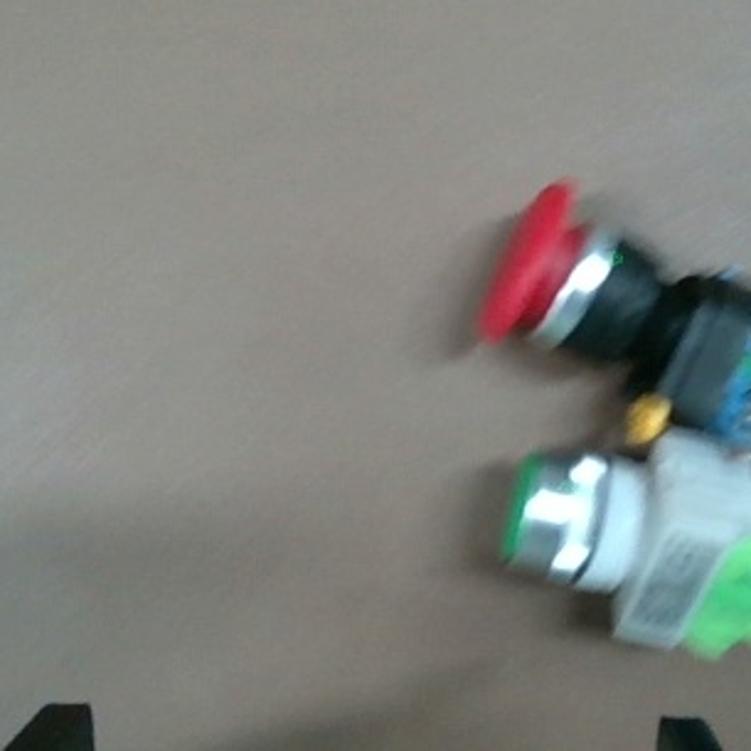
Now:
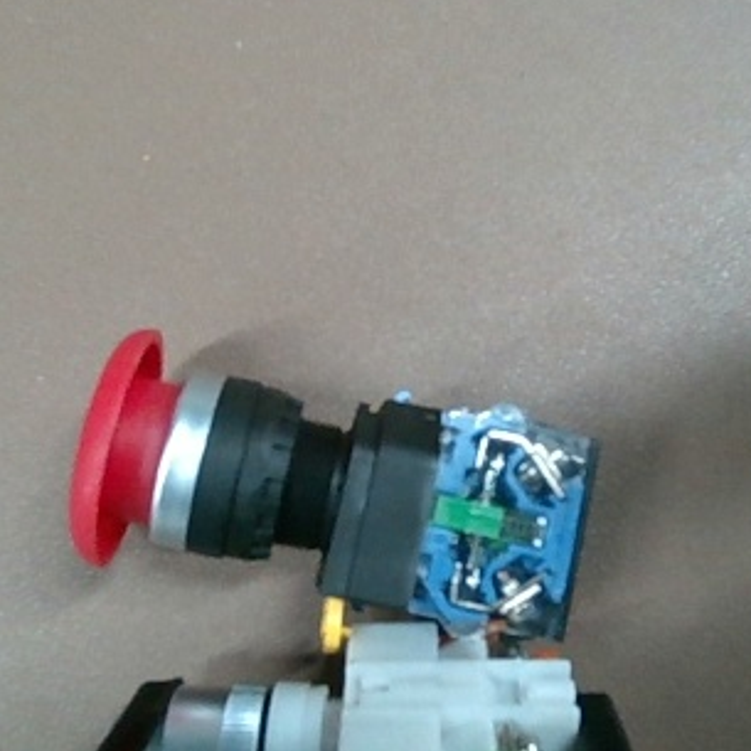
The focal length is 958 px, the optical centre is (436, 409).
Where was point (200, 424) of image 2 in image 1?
[603, 264]
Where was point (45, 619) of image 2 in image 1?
[415, 373]
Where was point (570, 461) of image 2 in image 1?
out of view
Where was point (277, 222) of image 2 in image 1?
[642, 109]
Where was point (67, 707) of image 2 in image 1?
[420, 439]
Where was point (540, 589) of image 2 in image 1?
out of view
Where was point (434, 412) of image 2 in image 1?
out of view
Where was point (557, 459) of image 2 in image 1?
out of view
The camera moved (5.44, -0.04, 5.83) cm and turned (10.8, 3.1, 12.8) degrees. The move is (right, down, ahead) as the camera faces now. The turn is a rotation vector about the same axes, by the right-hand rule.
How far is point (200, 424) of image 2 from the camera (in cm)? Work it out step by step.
Match in image 1: (603, 264)
Lens distortion: small
Corrected for the turn = (603, 264) rotated by (-10.8, -3.1, -12.8) degrees = (533, 418)
Shift in x = 533 - 200 = 333 px
Pixels from centre = 533 - 436 = 97 px
Depth = (focal length × move right - pixels from centre × move ahead) / shift = (958 × 5.44 - 97 × 5.83) / 333 = (5211.52 - 565.51) / 333 = 4646.01 / 333 = 14.0 cm
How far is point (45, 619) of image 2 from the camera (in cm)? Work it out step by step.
Match in image 1: (415, 373)
Lens distortion: small
Corrected for the turn = (415, 373) rotated by (-10.8, -3.1, -12.8) degrees = (376, 565)
Shift in x = 376 - 45 = 331 px
Pixels from centre = 376 - 436 = -60 px
Depth = (focal length × move right - pixels from centre × move ahead) / shift = (958 × 5.44 - (-60) × 5.83) / 331 = (5211.52 - (-349.8)) / 331 = 5561.32 / 331 = 16.8 cm
